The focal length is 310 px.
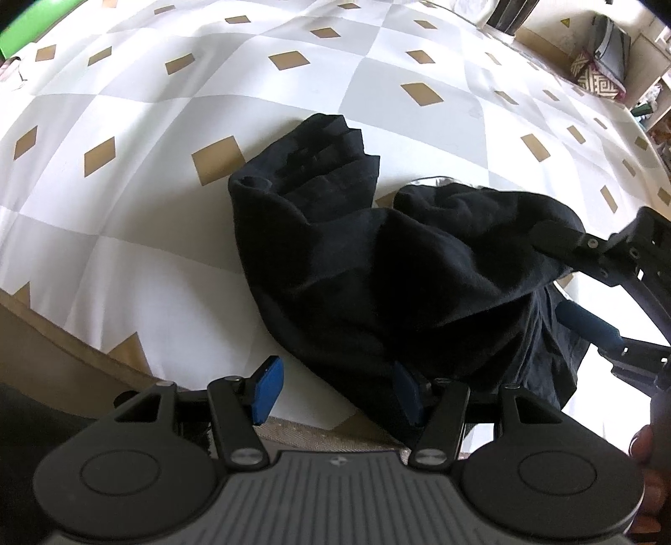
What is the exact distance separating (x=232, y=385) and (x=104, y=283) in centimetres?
17.9

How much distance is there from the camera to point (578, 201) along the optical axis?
313 mm

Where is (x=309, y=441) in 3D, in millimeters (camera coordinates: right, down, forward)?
(-18, 96, 184)

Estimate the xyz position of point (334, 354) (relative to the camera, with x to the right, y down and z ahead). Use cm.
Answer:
(-0.2, 3.8, 18.4)

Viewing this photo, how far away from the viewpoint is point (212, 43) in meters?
0.327

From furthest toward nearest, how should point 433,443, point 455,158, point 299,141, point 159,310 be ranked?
point 455,158, point 299,141, point 159,310, point 433,443

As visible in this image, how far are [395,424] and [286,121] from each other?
274mm

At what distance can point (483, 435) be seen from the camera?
19.9 centimetres

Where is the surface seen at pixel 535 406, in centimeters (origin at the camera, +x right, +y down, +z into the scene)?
(5.9, 3.5, 7.6)

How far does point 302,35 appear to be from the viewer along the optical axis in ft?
1.265

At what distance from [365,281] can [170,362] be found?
0.138 m

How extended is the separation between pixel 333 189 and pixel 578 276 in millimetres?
278

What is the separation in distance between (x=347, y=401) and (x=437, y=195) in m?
0.176

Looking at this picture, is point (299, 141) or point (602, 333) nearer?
point (602, 333)

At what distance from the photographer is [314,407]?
0.193m

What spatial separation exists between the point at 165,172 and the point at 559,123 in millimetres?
660

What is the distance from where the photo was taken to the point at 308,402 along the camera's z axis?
0.635ft

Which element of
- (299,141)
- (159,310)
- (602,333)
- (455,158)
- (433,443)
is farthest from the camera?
(455,158)

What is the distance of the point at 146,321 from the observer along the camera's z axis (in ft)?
0.625

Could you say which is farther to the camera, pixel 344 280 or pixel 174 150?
pixel 174 150

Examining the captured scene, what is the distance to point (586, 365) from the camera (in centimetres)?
23.7

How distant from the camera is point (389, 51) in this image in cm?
39.9

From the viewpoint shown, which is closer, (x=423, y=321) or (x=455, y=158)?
(x=423, y=321)
